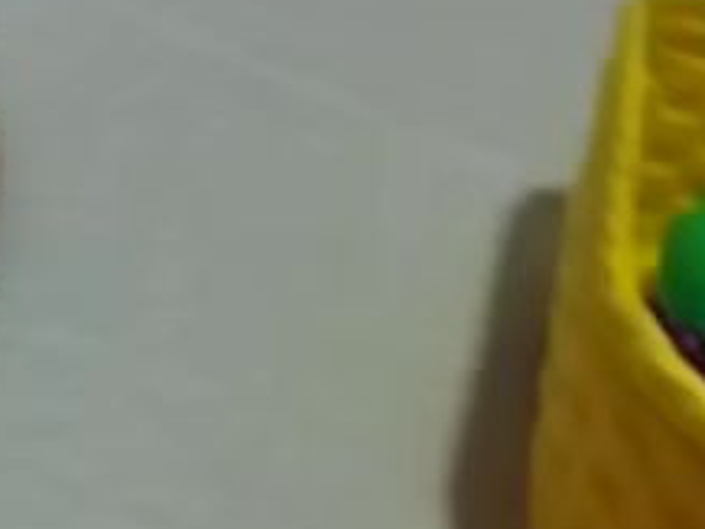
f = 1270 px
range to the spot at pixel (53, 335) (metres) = 0.345
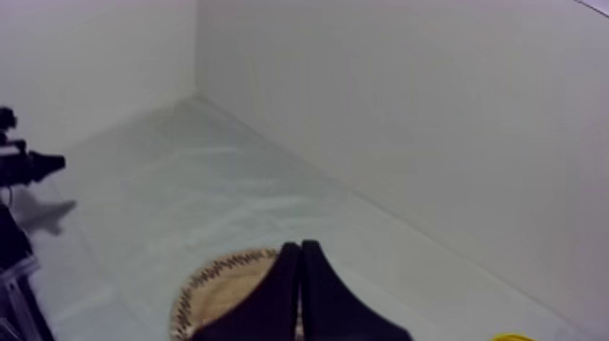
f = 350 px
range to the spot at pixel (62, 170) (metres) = 0.699
